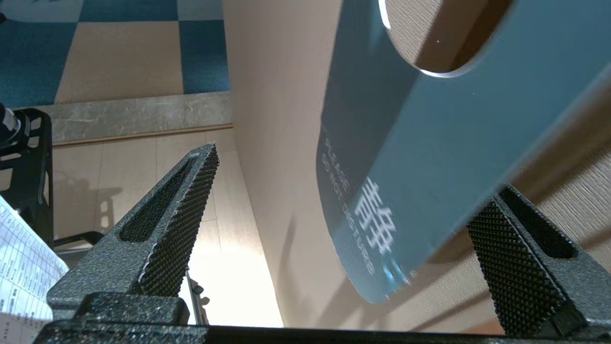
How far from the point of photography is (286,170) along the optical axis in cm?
49.1

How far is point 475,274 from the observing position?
0.15m

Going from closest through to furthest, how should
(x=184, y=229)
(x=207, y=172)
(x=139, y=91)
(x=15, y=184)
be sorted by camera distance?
(x=184, y=229) < (x=207, y=172) < (x=15, y=184) < (x=139, y=91)

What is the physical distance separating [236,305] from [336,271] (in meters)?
0.70

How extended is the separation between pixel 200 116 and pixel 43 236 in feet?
2.95

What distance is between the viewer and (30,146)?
53.7 centimetres

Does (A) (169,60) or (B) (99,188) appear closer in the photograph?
(B) (99,188)

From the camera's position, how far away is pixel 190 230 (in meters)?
0.10

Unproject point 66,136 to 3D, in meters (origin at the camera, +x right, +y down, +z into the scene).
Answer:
(-0.909, -0.134, 1.153)

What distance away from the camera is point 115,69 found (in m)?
1.41

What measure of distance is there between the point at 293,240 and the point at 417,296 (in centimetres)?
34.0

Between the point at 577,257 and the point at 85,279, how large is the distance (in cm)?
12.0

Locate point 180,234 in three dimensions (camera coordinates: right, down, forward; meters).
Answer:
(-0.038, 0.019, 0.093)

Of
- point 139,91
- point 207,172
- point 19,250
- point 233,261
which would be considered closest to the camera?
point 207,172

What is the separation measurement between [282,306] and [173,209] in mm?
819

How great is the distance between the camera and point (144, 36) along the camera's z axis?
1581 millimetres

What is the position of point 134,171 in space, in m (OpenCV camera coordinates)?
(-0.631, -0.003, 1.120)

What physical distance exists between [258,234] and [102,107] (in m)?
0.84

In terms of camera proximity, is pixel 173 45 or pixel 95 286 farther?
pixel 173 45

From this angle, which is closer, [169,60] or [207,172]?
[207,172]

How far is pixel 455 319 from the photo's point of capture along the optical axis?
0.18 meters

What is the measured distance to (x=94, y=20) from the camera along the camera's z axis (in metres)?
1.60

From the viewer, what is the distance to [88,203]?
1.03m
